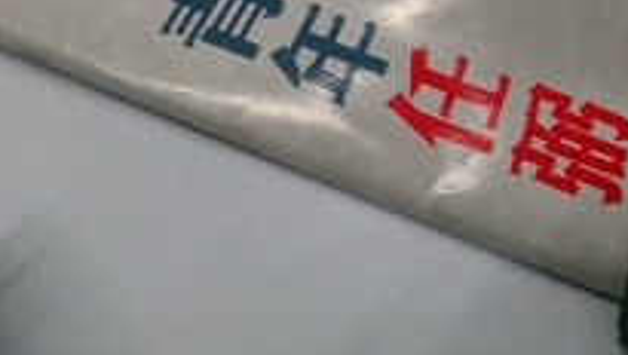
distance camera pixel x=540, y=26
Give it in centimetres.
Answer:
Pixel x=540, y=26 sits about 12.1 centimeters away.
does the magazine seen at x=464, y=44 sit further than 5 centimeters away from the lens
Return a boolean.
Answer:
true
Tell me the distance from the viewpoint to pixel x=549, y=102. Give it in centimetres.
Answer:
Estimated at 11.4 centimeters.
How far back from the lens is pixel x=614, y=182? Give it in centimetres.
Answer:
Somewhere near 10.9 centimeters.
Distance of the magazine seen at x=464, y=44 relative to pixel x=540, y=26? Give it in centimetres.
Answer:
I'd say 1.5 centimeters.
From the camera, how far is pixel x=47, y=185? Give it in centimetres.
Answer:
9.9 centimeters or so.
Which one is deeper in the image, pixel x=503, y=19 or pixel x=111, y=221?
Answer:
Pixel x=503, y=19 lies farther out.
